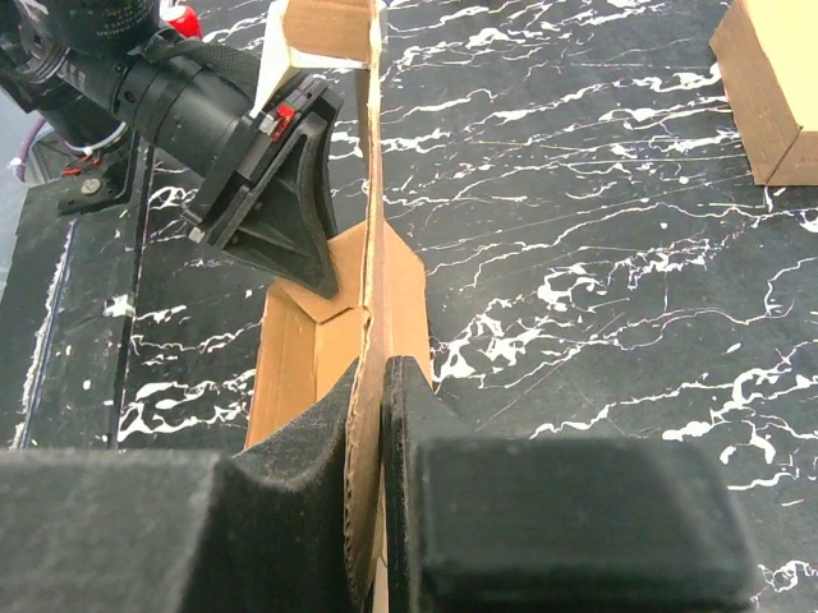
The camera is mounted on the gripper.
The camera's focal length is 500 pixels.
<question>Would you need to slide right to line up with the cardboard located at (764,41)?</question>
<answer>Yes</answer>
<question>How deep is the cardboard located at (764,41) relative to the fingertips, in the gripper's pointing direction?</question>
<answer>30.8 centimeters</answer>
